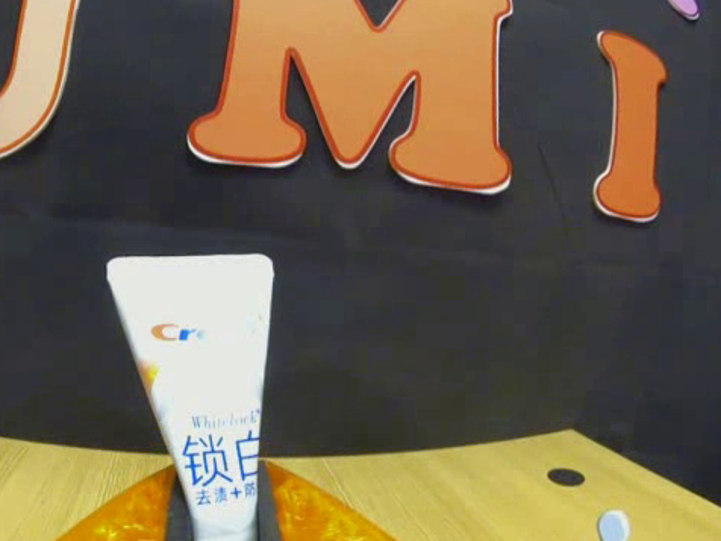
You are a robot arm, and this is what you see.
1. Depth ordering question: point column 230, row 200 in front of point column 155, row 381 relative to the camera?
no
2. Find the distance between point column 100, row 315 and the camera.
49.8 cm
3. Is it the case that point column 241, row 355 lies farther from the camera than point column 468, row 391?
no
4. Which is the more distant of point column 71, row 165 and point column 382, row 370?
point column 382, row 370
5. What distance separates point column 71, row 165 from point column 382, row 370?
47.5 cm
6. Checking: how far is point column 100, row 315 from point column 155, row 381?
47.2 cm
